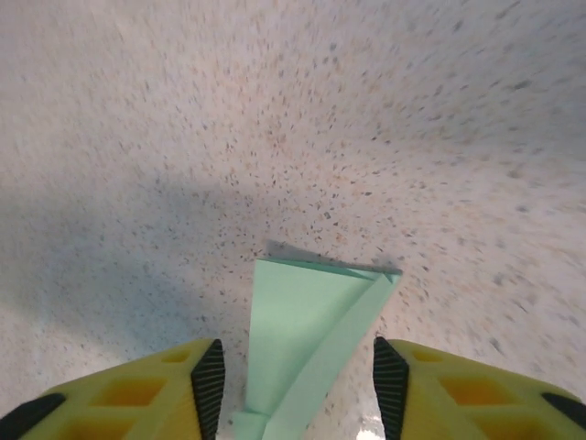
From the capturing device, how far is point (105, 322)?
0.32m

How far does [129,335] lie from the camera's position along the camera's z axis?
304mm

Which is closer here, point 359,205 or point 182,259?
point 359,205

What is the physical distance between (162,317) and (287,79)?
0.20 meters

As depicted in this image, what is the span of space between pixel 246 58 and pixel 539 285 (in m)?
0.23

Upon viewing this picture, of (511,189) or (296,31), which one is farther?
(296,31)

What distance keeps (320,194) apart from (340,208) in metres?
0.02

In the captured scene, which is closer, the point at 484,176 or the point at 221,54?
the point at 484,176

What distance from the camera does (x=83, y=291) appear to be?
337mm

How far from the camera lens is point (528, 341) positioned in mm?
170

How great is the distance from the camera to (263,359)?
0.788ft

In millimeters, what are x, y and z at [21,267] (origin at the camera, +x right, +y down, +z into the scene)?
(-302, 48, 392)

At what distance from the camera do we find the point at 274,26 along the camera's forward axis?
0.24 m

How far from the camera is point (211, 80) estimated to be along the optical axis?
0.27m

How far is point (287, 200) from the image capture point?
23.5cm

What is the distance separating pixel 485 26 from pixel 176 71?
0.728 feet

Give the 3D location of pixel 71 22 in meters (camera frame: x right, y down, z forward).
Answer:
(-0.227, -0.205, 0.362)

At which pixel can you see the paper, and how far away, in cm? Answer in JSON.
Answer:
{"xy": [298, 339], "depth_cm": 22.8}
